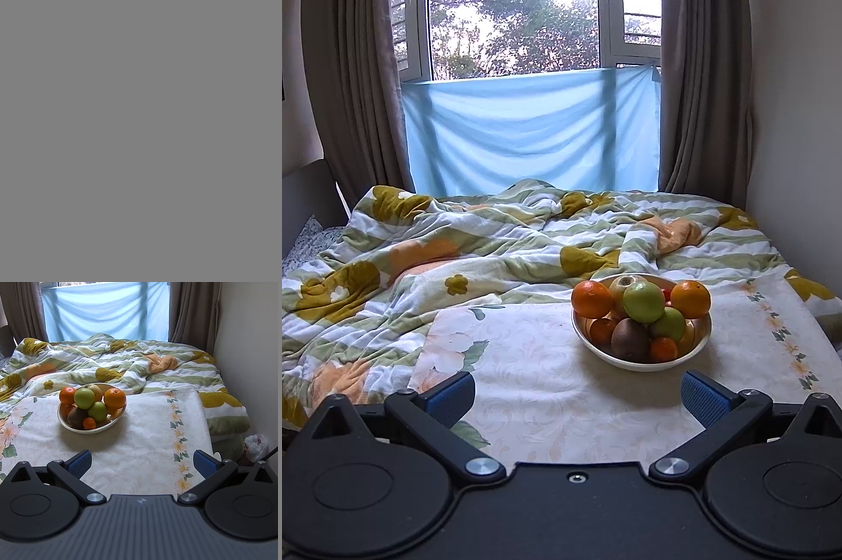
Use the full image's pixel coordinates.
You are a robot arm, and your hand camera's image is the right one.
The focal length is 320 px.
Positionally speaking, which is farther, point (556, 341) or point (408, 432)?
point (556, 341)

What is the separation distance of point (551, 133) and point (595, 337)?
1344 millimetres

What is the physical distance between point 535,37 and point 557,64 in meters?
0.191

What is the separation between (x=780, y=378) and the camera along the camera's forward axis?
35.5 cm

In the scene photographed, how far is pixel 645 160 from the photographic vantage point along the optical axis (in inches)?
62.11

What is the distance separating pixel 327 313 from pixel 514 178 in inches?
44.53

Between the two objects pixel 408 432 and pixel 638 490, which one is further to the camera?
pixel 408 432

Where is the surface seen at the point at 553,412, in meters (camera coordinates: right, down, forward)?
(-0.011, 0.155, 0.354)

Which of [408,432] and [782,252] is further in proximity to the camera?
[782,252]

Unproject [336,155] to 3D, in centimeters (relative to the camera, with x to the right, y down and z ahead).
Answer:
(-115.6, -65.4, 125.6)

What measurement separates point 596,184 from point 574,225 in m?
0.576

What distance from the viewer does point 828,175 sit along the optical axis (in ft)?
2.517

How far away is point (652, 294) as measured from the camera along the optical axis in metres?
0.391

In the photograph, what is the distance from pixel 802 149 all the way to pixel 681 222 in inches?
23.10

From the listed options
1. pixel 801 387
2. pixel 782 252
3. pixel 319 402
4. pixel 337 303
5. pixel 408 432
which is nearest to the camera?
pixel 408 432

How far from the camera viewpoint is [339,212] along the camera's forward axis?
4.481 ft

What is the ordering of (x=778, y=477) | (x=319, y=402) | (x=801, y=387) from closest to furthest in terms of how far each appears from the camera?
(x=778, y=477) → (x=801, y=387) → (x=319, y=402)

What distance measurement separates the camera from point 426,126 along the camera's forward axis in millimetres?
1424

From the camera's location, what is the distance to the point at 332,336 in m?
0.728

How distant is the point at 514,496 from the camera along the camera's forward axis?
51mm

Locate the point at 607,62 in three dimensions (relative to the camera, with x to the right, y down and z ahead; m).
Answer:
(0.203, -1.061, 1.287)

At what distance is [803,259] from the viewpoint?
38.00 inches

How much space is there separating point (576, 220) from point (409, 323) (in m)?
0.703
